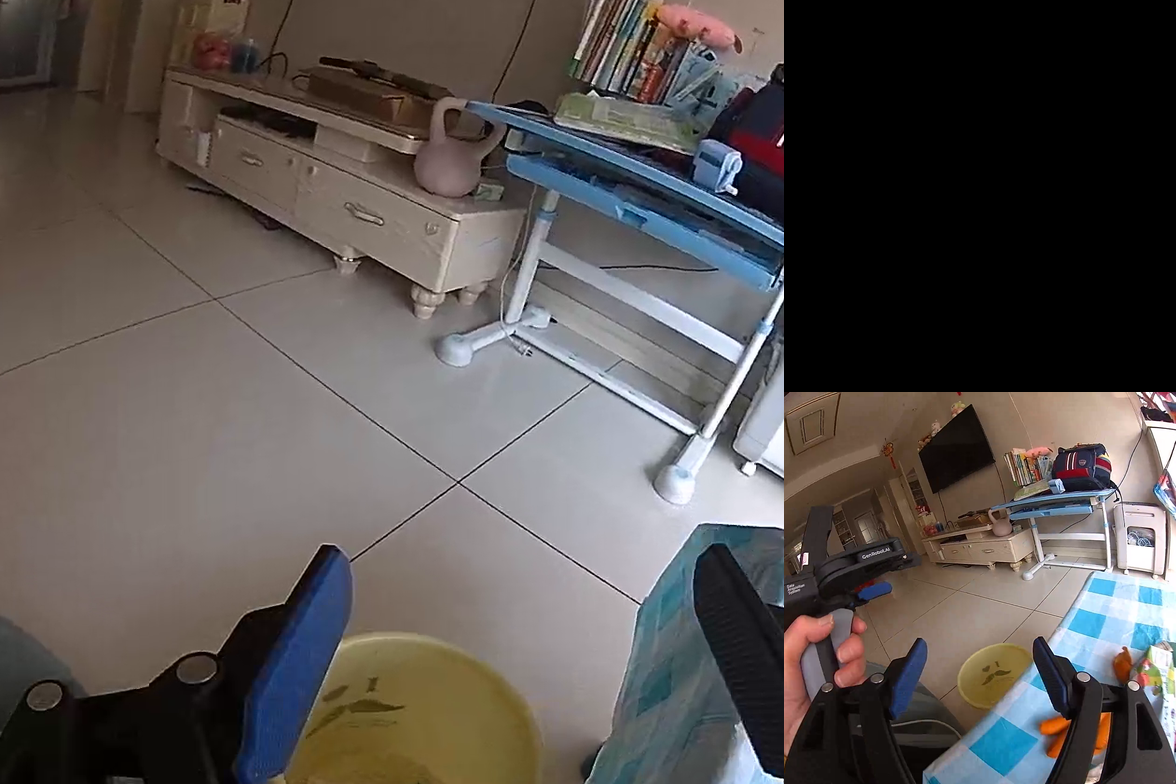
- lens-to-yellow basin at [428, 742] distance: 527 mm
- 3D distance between the yellow basin at [428, 742] and point [188, 399]: 767 mm
- point [360, 715] camera range: 525 mm
- farthest of point [775, 169] and point [43, 303]: Point [43, 303]
- which farther point [620, 193] or point [167, 371]: Point [167, 371]
- point [513, 411] z-depth: 1220 mm
- point [188, 399] camera distance: 1064 mm
